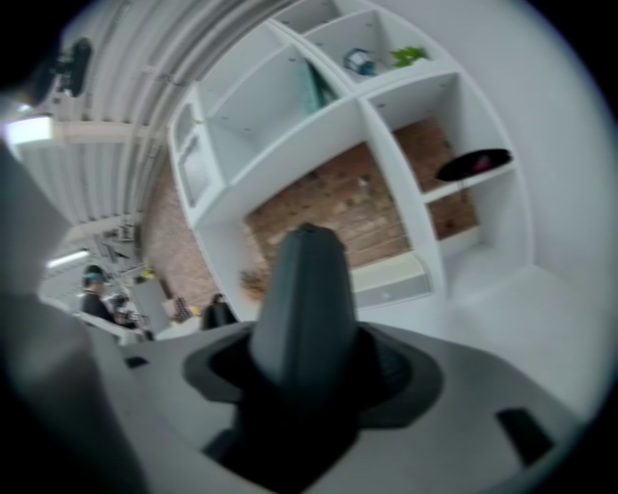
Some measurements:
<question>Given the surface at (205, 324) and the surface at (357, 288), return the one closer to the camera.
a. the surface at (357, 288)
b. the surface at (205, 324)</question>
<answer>a</answer>
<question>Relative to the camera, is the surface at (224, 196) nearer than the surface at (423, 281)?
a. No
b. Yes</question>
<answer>a</answer>
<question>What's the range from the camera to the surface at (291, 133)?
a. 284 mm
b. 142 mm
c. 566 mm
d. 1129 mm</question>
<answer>a</answer>
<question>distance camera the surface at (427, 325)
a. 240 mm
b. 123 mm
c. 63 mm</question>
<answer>a</answer>
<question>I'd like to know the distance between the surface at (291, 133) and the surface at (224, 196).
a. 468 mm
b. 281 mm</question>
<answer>b</answer>
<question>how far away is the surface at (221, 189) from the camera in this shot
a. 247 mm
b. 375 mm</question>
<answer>b</answer>
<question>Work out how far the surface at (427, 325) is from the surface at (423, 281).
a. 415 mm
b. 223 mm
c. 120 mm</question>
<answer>c</answer>
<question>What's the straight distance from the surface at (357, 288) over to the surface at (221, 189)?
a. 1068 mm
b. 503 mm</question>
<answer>b</answer>
